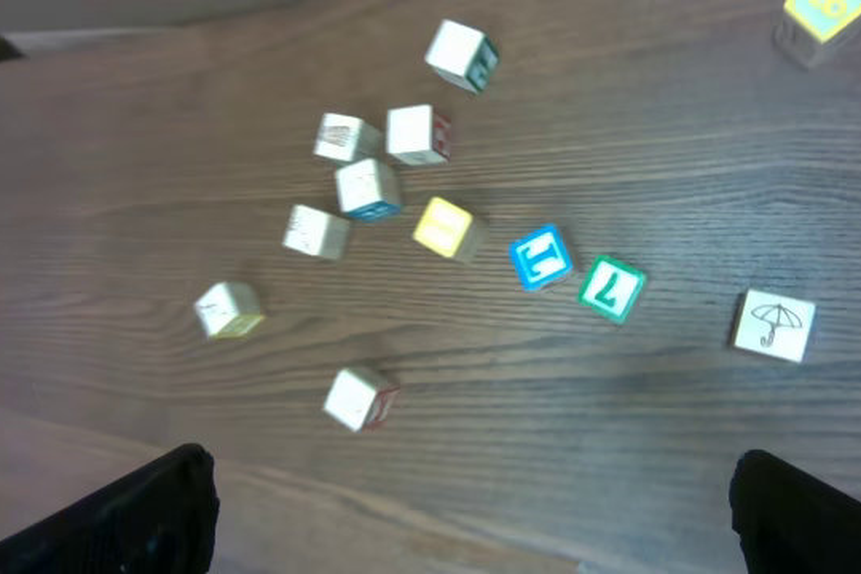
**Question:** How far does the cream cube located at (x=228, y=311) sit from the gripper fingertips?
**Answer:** 0.343 meters.

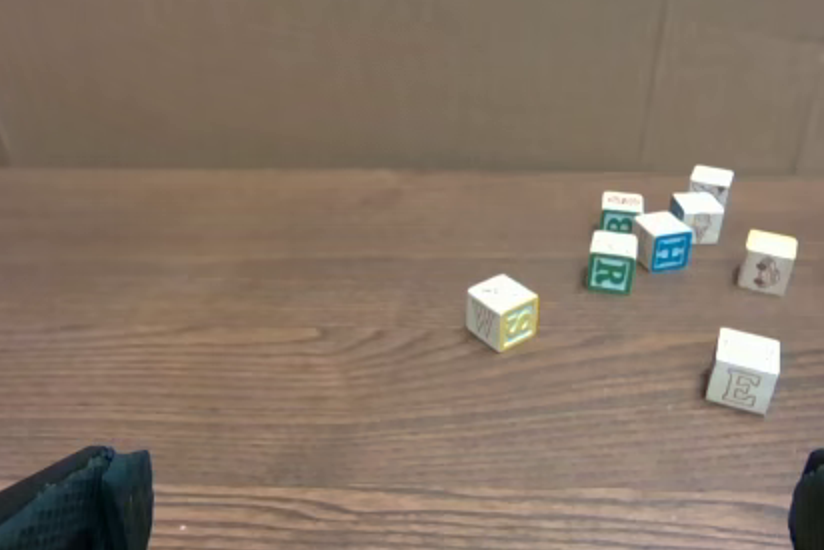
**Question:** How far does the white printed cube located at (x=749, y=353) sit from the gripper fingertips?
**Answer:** 0.289 meters.

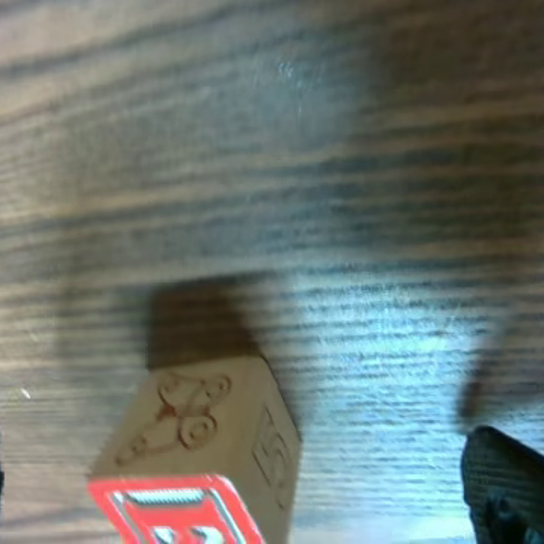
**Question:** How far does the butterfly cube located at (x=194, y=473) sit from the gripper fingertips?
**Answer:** 0.014 meters.

